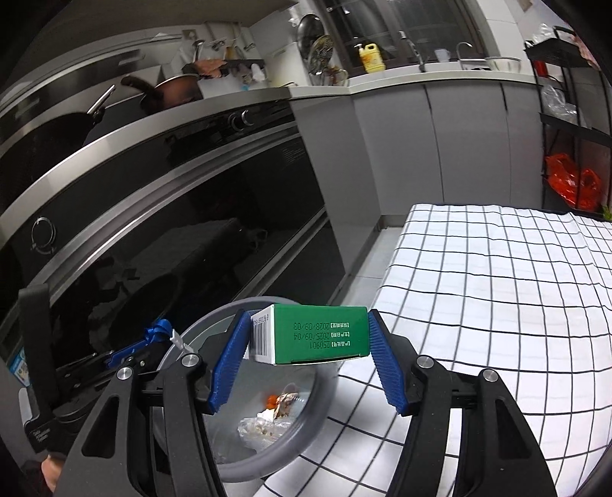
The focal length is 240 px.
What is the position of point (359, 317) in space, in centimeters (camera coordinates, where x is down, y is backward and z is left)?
(2.6, -10.7, -2.5)

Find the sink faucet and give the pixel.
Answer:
(468, 44)

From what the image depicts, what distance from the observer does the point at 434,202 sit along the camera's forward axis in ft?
3.310

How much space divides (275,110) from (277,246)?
37.1 cm

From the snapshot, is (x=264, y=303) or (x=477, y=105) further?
(x=477, y=105)

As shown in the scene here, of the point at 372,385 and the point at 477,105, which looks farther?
the point at 477,105

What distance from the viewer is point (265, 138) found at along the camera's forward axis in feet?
1.716

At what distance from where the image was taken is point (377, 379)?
20.6 cm

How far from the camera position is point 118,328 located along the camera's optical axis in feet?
0.948

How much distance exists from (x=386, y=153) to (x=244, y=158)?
0.780 meters

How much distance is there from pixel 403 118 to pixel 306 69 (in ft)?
2.324

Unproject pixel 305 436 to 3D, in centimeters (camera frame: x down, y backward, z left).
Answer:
(15.4, -16.4, 0.2)

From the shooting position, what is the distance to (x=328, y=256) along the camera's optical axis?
31.64 inches

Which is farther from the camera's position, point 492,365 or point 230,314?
point 230,314

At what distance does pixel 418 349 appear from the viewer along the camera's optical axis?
0.216 meters

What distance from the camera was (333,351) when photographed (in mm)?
96

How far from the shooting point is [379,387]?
198 mm

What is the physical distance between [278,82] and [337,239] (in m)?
1.109
